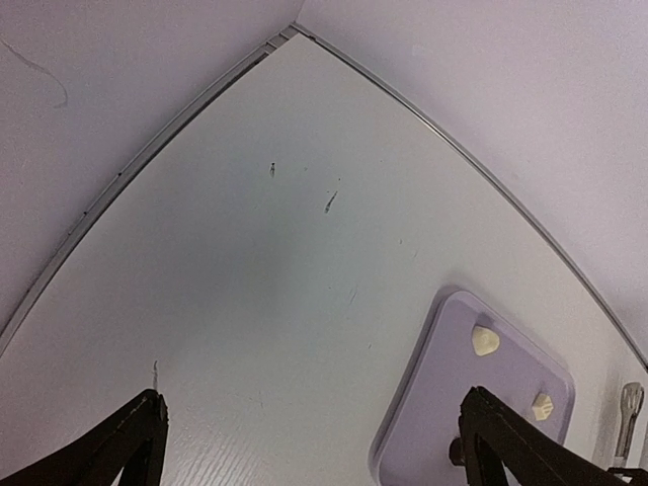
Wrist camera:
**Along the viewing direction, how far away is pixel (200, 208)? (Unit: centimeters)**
27.7 cm

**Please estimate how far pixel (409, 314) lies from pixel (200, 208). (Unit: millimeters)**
214 mm

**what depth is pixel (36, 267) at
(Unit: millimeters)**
214 mm

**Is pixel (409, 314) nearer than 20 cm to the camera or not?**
No

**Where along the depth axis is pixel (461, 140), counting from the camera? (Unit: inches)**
17.6 in

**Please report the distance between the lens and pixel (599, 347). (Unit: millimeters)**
442 mm

